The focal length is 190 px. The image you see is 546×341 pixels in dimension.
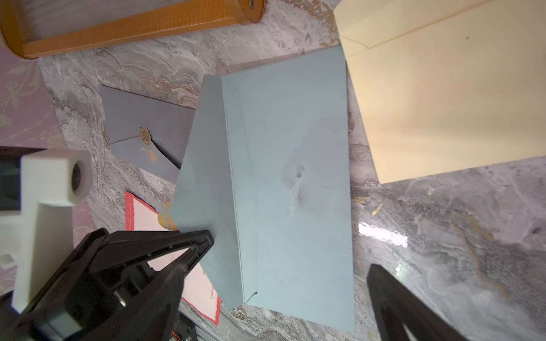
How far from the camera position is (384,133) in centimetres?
14.4

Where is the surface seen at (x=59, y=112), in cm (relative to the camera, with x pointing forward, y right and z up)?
(40.4, -45.4, 10.7)

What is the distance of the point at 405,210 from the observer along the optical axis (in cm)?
15.4

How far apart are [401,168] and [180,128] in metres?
0.242

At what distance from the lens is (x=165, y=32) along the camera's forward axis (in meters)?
0.182

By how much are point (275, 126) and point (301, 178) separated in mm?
51

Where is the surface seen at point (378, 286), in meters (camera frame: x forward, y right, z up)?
(0.084, 0.047, -0.049)

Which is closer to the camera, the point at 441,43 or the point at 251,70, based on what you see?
the point at 441,43

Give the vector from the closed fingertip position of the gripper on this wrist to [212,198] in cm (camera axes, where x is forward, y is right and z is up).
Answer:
(8.0, -5.6, 2.4)

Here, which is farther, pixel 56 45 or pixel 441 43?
pixel 56 45

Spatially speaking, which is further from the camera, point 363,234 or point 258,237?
point 258,237

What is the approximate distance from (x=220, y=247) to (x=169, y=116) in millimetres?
171

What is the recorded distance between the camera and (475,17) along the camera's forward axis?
107 mm

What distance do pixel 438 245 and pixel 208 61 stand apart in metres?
0.258

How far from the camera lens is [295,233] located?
190 millimetres

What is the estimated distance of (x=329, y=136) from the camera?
0.162 meters

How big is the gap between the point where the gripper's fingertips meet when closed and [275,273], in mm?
121

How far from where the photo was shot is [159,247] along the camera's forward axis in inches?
5.98

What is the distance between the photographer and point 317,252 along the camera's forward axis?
0.186 m

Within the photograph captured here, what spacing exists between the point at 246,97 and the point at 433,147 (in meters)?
0.155

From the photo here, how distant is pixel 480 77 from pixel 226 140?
0.598 ft

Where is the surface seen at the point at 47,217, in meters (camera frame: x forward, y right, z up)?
(0.121, -0.143, -0.030)

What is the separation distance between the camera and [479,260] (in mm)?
141

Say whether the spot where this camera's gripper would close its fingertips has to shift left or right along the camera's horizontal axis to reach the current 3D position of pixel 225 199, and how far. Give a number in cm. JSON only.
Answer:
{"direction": "left", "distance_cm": 4.6}

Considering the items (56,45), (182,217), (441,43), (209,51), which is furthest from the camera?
(56,45)

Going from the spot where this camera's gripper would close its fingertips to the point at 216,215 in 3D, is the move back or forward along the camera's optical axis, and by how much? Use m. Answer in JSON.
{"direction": "forward", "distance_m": 0.083}

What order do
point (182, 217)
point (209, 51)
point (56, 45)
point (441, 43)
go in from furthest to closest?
point (56, 45) > point (209, 51) > point (182, 217) > point (441, 43)
